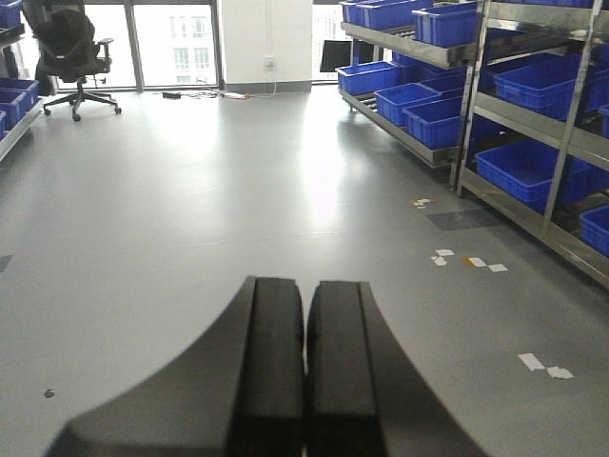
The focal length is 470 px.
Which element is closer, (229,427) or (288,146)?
(229,427)

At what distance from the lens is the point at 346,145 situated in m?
3.145

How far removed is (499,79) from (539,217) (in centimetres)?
60.1

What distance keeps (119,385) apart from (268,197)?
1276 mm

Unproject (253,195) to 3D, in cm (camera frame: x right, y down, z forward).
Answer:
(-22.3, -7.5, 247.0)

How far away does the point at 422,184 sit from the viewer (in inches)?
101.73

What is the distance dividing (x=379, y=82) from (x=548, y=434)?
274.9cm

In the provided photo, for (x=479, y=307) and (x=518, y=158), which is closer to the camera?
(x=479, y=307)

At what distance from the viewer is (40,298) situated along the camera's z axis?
1714 millimetres

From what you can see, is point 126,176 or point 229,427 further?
point 126,176

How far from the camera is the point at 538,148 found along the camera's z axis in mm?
2215

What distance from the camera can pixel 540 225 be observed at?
1916 mm

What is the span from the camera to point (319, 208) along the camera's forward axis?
2343 mm

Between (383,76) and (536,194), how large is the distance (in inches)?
71.96

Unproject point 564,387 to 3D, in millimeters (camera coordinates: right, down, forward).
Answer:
(758, 503, 1347)

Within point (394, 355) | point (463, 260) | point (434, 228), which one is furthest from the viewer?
point (434, 228)

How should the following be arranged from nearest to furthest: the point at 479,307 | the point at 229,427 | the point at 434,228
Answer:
the point at 229,427, the point at 479,307, the point at 434,228

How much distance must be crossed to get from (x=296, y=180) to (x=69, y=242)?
118.3 cm

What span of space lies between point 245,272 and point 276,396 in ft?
5.914

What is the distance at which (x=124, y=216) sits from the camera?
2277 millimetres

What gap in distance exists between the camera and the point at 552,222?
1873 mm

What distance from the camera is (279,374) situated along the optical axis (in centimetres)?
8.2

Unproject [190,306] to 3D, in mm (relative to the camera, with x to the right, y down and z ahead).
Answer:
(-372, 338, 1673)
